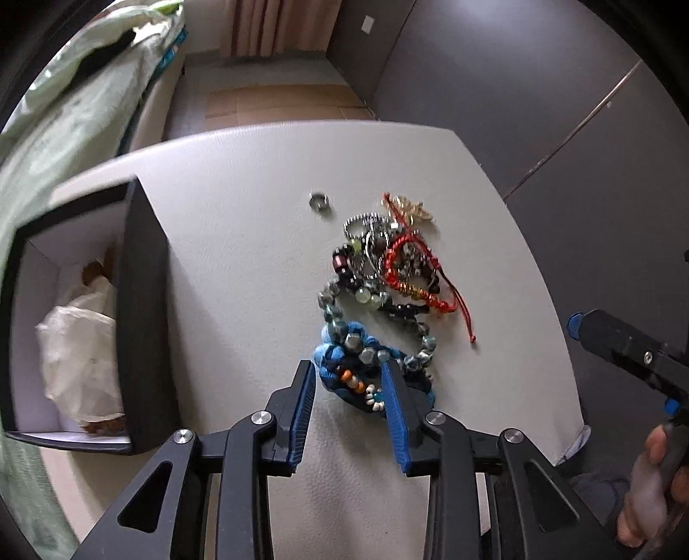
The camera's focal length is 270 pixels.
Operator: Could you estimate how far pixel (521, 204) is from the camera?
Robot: Around 50.1cm.
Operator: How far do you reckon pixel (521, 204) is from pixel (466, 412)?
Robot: Around 57.4cm, point to point.
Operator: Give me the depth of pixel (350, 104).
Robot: 93.7cm.
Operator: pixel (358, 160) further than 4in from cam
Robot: Yes
